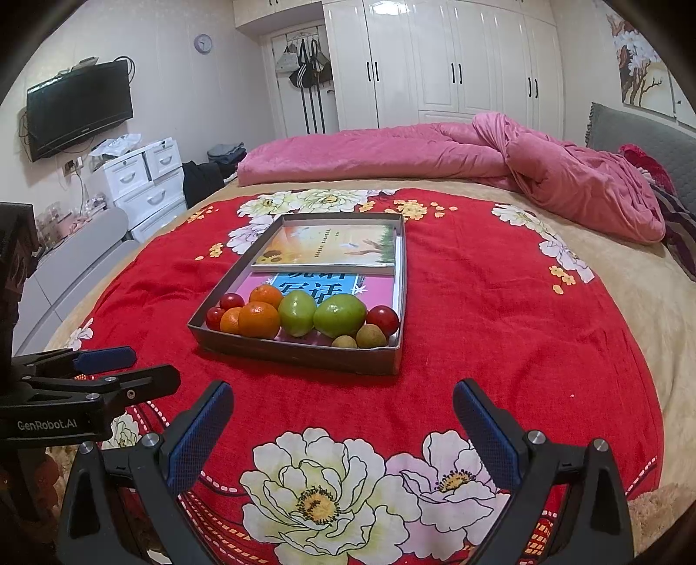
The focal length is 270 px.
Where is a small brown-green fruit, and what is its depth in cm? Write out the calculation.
Location: (368, 338)
Edges: (356, 338), (383, 334)
Apparent span = √((383 - 356)² + (338 - 334)²) = 27 px
Actual span ≈ 2.5 cm
Distance = focal length · actual span / apparent span = 270 · 2.5 / 27 = 25.0 cm
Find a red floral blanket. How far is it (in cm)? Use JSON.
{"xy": [325, 467], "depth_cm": 17.2}
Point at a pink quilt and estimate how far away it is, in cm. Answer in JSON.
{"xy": [554, 185], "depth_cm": 44.3}
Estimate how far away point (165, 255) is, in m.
0.45
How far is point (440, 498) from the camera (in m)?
0.14
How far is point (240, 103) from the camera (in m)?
2.13
